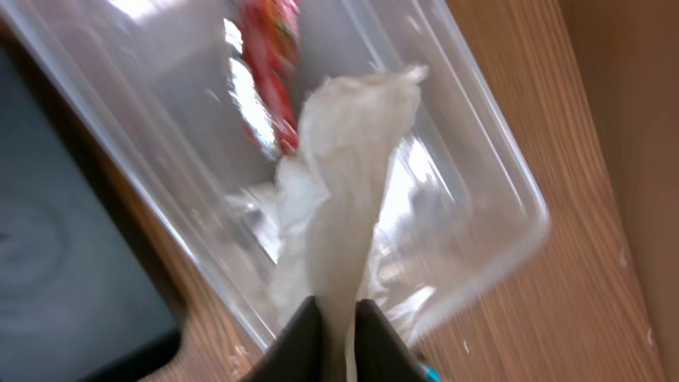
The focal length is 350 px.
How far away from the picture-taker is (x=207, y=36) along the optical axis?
26.2 centimetres

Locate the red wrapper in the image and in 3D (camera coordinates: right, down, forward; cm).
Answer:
(270, 73), at (-5.4, -8.9, 26.1)

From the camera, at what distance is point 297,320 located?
7.6 cm

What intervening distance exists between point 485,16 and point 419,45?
0.066 metres

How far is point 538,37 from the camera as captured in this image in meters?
0.306

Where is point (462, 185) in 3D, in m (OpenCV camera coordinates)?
(0.108, -0.006, 0.308)

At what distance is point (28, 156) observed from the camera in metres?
0.255

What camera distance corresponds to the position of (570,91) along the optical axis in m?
0.316

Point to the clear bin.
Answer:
[483,149]

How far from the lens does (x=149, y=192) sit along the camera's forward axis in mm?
271

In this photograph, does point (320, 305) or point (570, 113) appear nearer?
point (320, 305)

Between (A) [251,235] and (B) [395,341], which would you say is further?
(A) [251,235]

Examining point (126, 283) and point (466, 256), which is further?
point (466, 256)

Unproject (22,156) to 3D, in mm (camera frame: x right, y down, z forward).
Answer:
(-237, -26, 254)

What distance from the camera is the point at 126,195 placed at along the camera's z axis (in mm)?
269

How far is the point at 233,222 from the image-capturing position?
0.923ft

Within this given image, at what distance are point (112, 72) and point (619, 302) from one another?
0.506 m

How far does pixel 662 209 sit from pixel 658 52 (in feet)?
0.437

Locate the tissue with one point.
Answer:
[345,191]

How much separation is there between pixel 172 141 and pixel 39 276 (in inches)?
5.75
